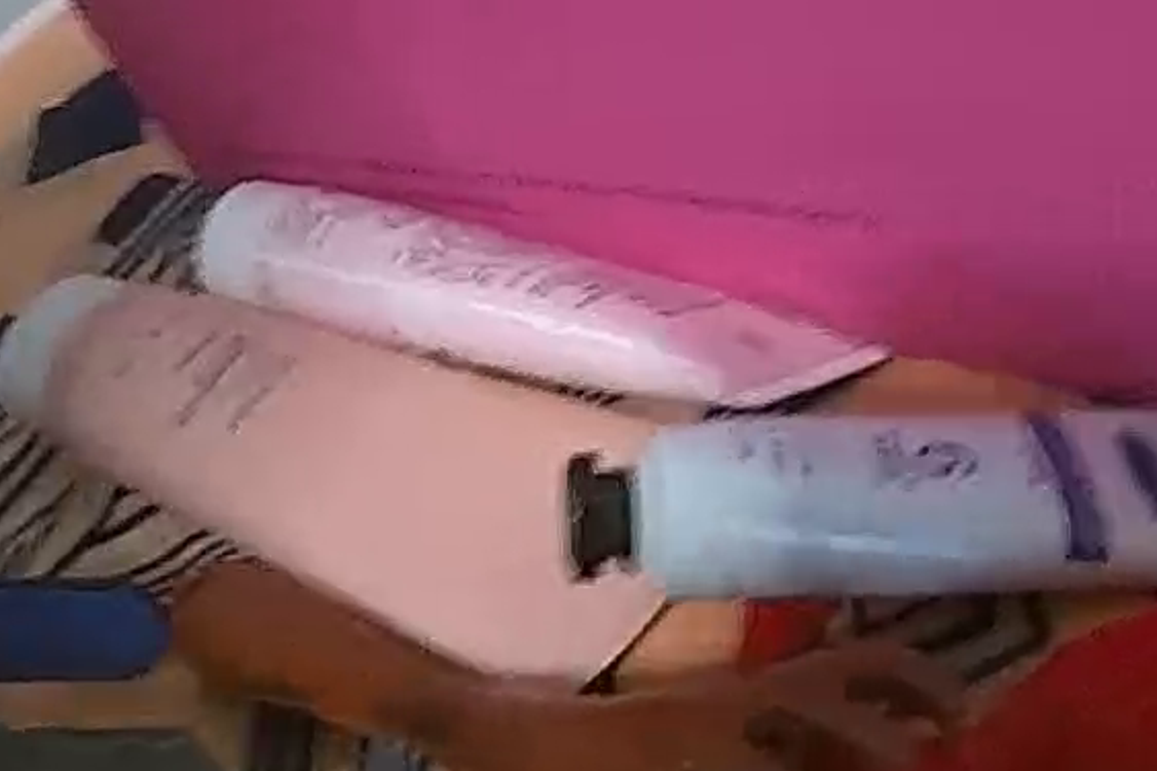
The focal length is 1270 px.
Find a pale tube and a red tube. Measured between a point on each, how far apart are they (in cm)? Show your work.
Pale tube: at (471, 288), depth ≈ 22.3 cm
Red tube: at (1149, 720), depth ≈ 13.2 cm
Gap in the image plane ≈ 10.1 cm
Depth gap = 22.3 - 13.2 = 9.1 cm
Total distance = √(gap in the image plane² + depth gap²) = √(10.1² + 9.1²) = 13.6 cm
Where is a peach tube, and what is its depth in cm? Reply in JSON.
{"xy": [348, 484], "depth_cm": 22.0}
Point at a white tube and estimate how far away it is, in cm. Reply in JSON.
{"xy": [903, 494], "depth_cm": 16.0}
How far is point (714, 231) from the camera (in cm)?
21.5
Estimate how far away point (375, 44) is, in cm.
22.6
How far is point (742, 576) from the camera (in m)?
0.161
